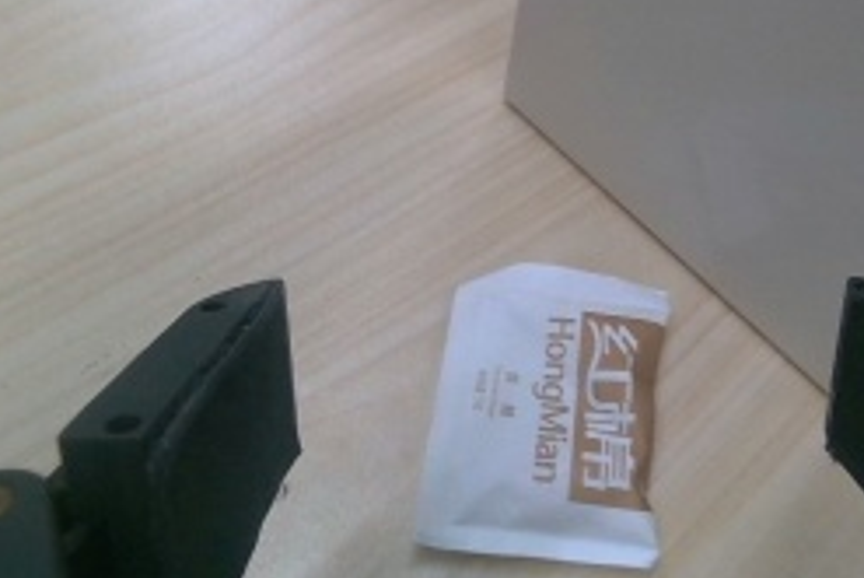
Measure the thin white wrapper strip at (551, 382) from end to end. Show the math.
Physical span ≈ 6.5 cm
Endpoints: (535, 554), (562, 268)
Span in pixels = √((562 - 535)² + (554 - 268)²) = 287 px
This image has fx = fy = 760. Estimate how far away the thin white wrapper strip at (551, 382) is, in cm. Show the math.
Depth = focal length · physical span / span in pixels = 760 · 6.5 / 287 = 17.2 cm
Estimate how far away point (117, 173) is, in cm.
18.8
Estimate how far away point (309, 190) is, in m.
0.19
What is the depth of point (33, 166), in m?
0.18
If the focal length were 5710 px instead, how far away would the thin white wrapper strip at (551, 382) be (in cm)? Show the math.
Depth = focal length · physical span / span in pixels = 5710 · 6.5 / 287 = 129.3 cm
